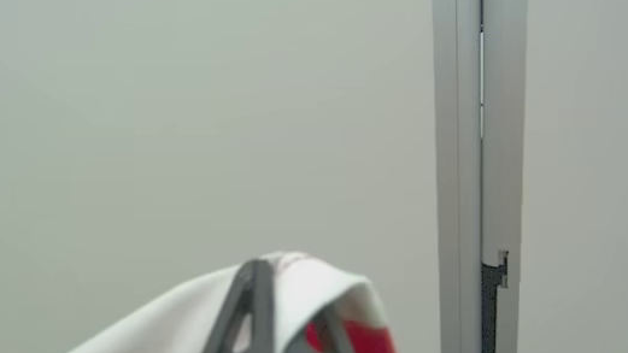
<question>Distance of the grey post at pixel column 494, row 182 from the lens (centimeters)?</question>
<answer>51.6 cm</answer>
<question>How far does point column 287, row 29 lie from the point of view of this shot (centimeters)?</question>
<answer>55.8 cm</answer>
<question>For this image, is the camera closer to point column 92, row 303 or not, when compared with point column 615, row 59? Yes or no?</question>
<answer>no</answer>
